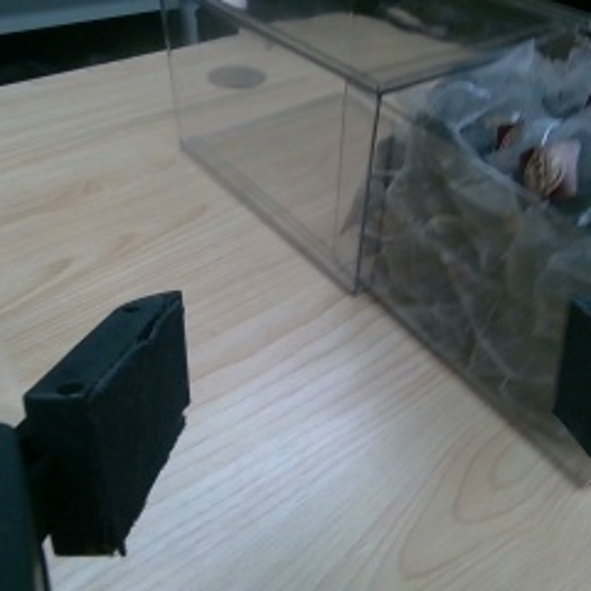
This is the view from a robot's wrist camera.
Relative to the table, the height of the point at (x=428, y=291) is 3.2 centimeters.
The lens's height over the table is 19.4 centimeters.
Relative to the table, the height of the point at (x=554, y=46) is 10.4 centimeters.
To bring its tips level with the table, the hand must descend 10.9 centimeters.
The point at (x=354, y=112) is 9.6 centimeters above the table.
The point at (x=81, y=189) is 0.0 centimeters above the table.
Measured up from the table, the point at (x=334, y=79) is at 10.4 centimeters.
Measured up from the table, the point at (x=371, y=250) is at 3.1 centimeters.
